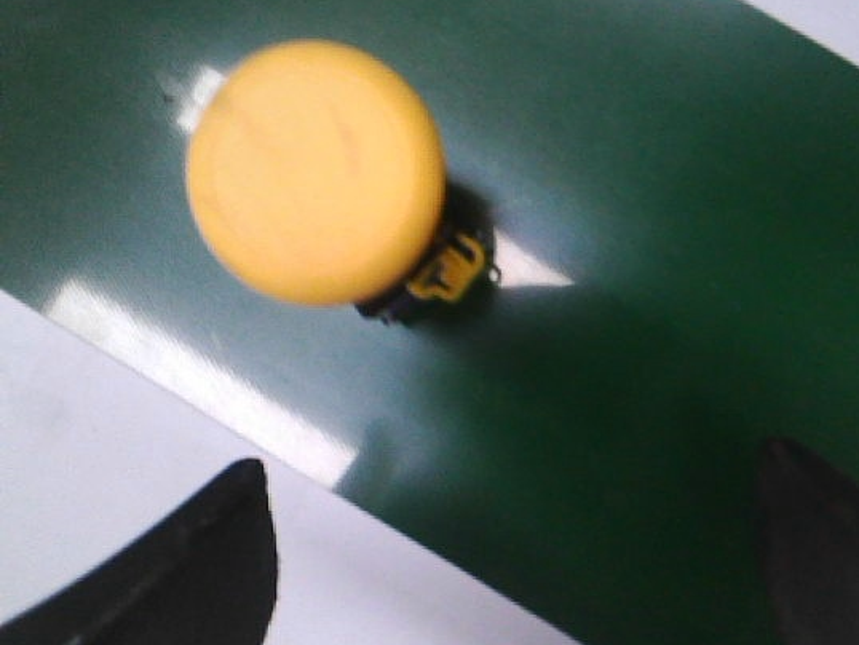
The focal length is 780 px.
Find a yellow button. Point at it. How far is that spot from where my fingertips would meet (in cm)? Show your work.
Where the fingertips would meet: pixel (526, 511), depth ≈ 11.7 cm
Yellow button: pixel (316, 155), depth ≈ 11.8 cm
Ahead = object depth − fingertip depth = 11.8 − 11.7 = 0.1 cm
Right of the fingertips ≈ -3.1 cm
Down from the fingertips ≈ -5.3 cm
Total distance = √(ahead² + right² + down²) = √(0.1² + (-3.1)² + (-5.3)²) = 6.1 cm
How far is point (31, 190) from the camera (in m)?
0.191
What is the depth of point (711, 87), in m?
0.188
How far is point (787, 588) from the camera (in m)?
0.104
